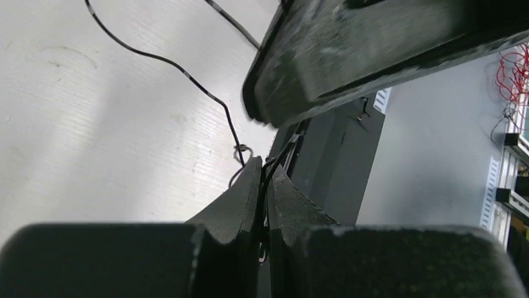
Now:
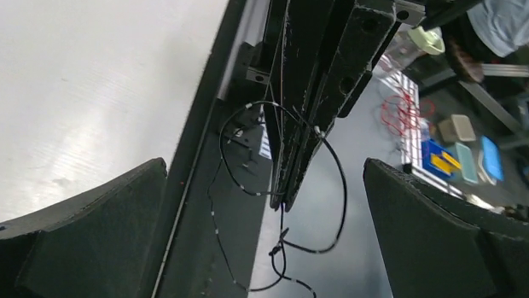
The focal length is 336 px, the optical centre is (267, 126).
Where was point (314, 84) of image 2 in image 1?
moved
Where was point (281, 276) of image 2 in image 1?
hidden
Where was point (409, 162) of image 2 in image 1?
[513, 132]
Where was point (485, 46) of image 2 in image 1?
out of view
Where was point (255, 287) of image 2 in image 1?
hidden
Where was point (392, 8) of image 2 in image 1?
moved
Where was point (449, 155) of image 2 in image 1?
hidden
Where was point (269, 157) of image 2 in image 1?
[381, 111]
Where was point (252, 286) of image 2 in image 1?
hidden
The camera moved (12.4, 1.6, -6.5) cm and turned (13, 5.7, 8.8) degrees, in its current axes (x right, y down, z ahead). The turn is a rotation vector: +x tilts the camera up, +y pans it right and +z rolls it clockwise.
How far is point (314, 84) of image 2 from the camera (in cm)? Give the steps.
Match in image 1: it moved, so can't triangulate
Depth ≈ 18.6 cm
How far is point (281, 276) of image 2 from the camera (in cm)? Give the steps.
Match in image 1: hidden, so can't triangulate
Depth ≈ 51.8 cm
